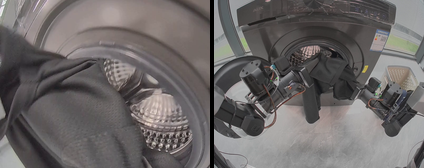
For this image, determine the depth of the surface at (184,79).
0.14 metres

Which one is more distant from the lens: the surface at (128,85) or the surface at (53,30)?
The surface at (128,85)

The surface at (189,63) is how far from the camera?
0.13 metres

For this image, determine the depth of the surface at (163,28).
0.13 metres

